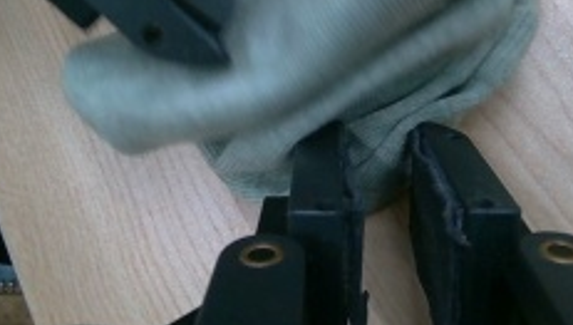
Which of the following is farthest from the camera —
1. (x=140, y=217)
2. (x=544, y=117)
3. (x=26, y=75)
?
(x=26, y=75)

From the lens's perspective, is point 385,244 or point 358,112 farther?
point 385,244

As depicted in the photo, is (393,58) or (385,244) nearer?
(393,58)

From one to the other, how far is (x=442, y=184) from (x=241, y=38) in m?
0.038

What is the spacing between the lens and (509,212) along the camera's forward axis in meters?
0.062

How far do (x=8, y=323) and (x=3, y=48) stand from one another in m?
0.090

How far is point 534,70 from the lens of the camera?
10.9 cm

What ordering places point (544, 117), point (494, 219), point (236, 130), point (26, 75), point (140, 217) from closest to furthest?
point (494, 219) < point (236, 130) < point (544, 117) < point (140, 217) < point (26, 75)

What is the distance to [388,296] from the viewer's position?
0.355 ft

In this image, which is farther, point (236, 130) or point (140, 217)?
point (140, 217)

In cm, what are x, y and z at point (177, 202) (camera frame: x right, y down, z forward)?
(-2.5, 0.9, 12.8)

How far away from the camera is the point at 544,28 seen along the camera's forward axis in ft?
0.360

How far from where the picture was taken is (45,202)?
0.456 ft

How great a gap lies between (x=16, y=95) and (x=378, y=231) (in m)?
0.105

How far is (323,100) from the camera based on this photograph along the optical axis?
0.269ft

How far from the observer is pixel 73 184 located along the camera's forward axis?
0.452 feet

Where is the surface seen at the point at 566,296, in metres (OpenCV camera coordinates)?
(0.028, 0.013, 0.052)

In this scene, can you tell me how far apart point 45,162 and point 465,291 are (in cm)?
11.4

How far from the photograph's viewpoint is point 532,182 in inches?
4.10

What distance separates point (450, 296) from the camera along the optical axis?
0.217 feet

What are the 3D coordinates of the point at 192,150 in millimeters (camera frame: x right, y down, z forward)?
(-22, -3, 129)

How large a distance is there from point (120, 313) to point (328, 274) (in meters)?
0.077

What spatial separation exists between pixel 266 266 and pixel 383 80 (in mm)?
38
